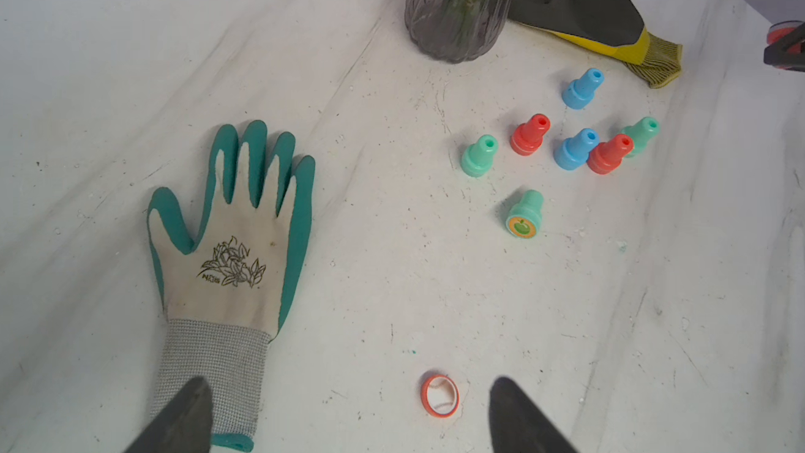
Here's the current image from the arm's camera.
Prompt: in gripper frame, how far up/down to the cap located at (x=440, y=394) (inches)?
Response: 7.1 in down

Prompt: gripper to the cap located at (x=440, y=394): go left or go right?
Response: Right

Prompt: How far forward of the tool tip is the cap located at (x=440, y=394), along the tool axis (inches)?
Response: 5.2 in

